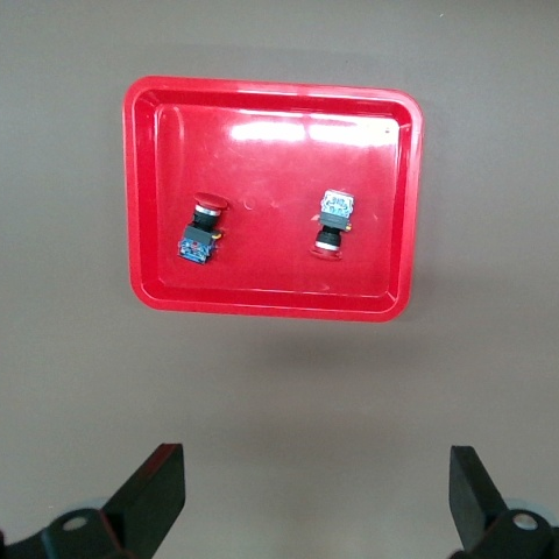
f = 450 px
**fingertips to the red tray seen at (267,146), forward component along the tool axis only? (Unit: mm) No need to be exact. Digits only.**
379

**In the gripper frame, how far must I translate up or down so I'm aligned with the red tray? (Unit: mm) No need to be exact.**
up 191

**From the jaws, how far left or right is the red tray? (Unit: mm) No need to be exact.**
left 83

